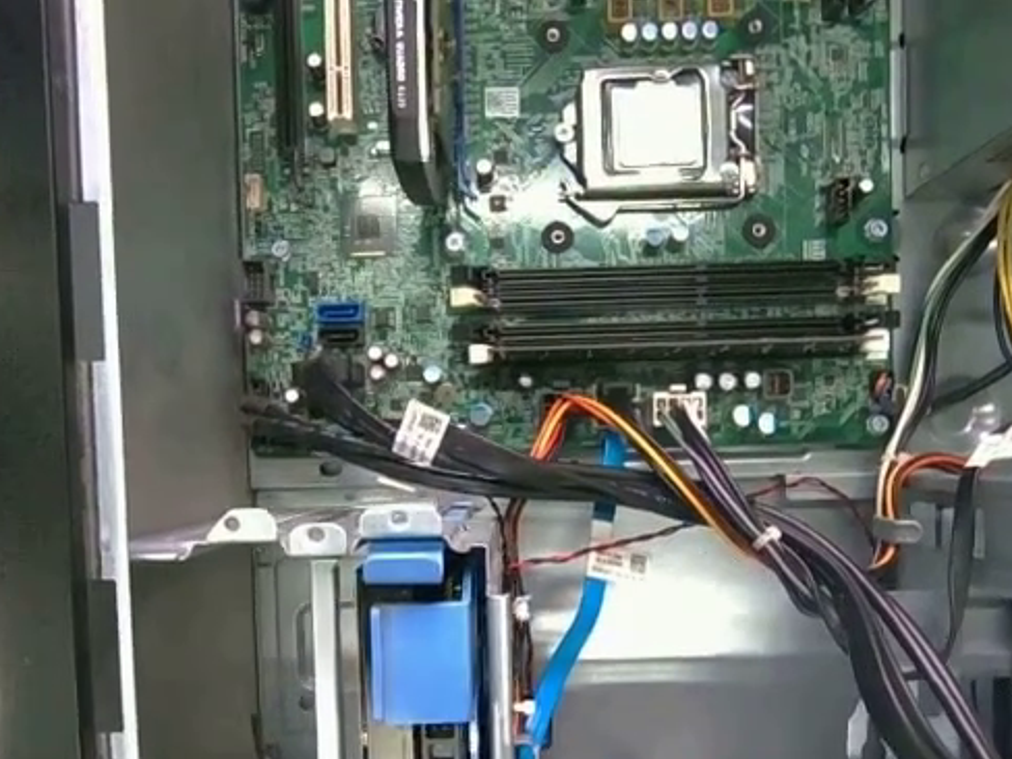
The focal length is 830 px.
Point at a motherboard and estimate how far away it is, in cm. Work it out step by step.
Pixel: (521, 191)
Endpoints: (241, 216), (892, 216)
Apparent span = 892 - 241 = 651 px
Real span ≈ 24.6 cm
Distance from the camera = focal length × real span / apparent span = 830 × 24.6 / 651 = 31.4 cm
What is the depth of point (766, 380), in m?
0.302
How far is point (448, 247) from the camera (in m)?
0.308
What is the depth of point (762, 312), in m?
0.306
